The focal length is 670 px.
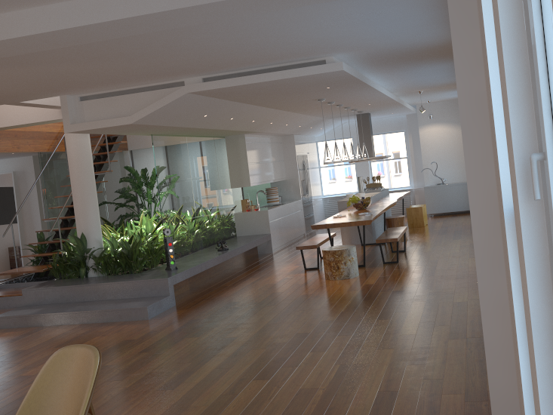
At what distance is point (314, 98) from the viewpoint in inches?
385

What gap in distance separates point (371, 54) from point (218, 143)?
5407 millimetres

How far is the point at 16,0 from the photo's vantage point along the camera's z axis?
14.0ft

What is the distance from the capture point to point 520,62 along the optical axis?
1385 millimetres

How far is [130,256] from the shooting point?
9.25 meters

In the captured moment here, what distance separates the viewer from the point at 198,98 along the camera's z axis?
8021 millimetres

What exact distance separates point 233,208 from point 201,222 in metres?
1.55

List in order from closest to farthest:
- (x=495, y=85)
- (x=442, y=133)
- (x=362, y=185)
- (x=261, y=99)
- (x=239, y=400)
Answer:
1. (x=495, y=85)
2. (x=239, y=400)
3. (x=261, y=99)
4. (x=362, y=185)
5. (x=442, y=133)

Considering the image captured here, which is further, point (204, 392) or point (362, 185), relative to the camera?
point (362, 185)

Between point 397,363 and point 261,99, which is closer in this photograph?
point 397,363

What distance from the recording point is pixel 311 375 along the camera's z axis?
504 centimetres

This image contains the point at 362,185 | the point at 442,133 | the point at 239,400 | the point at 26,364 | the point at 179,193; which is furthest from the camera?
the point at 442,133

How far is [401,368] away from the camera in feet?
16.1

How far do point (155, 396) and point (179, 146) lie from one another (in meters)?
6.15

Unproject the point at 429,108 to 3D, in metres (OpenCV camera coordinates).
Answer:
(3.70, -2.40, 15.90)

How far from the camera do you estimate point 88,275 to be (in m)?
9.45

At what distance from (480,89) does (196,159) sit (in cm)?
868

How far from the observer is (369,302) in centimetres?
730

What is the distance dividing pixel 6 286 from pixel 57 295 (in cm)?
133

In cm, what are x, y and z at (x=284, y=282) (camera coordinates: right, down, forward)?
(11, 103, 922)

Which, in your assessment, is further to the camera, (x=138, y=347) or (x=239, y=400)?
(x=138, y=347)

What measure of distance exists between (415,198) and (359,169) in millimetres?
1604

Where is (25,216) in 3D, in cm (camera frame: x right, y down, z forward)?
(-491, 16, 1344)
